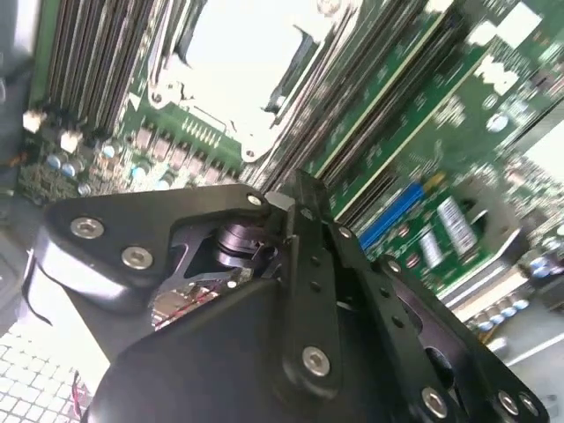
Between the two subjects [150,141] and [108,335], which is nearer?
[108,335]

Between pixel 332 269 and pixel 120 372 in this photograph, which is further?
pixel 332 269

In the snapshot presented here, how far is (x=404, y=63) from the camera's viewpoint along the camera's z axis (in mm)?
155

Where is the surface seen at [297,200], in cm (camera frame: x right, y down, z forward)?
(0.7, -0.3, 14.3)

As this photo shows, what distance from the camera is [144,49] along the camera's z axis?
16.7 cm

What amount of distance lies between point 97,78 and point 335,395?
185mm

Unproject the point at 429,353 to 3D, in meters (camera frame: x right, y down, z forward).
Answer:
(0.044, 0.043, 0.103)

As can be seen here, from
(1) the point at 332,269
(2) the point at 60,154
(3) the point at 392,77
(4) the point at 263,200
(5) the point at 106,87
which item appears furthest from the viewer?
(2) the point at 60,154

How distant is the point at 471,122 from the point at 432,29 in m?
0.05

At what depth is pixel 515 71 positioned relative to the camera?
0.15 m

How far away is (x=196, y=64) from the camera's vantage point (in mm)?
162

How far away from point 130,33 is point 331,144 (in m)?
0.11

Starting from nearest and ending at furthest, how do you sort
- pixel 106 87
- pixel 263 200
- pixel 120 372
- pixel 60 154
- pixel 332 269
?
pixel 120 372
pixel 332 269
pixel 263 200
pixel 106 87
pixel 60 154

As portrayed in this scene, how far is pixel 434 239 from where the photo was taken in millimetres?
157

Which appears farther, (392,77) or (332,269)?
(392,77)

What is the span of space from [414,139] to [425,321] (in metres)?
0.10

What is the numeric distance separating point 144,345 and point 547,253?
9.14 inches

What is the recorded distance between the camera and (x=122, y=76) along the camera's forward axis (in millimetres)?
176

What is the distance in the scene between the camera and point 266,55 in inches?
6.16

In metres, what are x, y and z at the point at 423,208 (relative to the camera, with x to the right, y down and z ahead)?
(0.072, 0.000, 0.177)

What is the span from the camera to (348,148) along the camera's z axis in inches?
7.17

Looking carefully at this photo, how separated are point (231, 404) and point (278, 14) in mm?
146

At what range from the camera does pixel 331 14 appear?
0.482 feet
